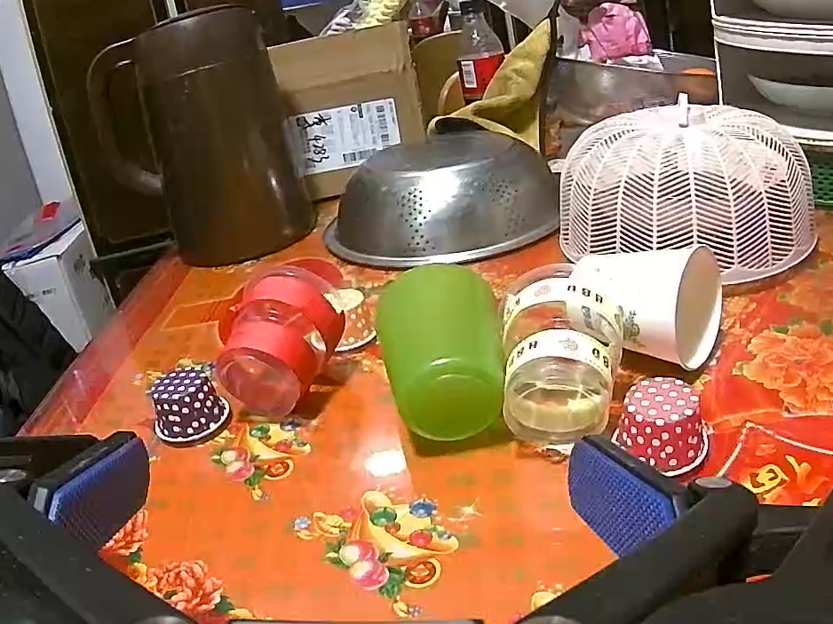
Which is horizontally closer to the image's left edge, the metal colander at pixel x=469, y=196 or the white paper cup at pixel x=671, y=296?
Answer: The metal colander.
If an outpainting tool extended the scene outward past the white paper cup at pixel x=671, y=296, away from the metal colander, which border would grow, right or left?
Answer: Right.
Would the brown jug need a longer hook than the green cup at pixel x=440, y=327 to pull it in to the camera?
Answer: Yes.
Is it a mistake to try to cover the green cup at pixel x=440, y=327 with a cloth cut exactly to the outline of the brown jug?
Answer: No.
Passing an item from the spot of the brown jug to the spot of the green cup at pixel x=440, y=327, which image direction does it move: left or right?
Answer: Right.
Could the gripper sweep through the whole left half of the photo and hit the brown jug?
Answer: Yes.
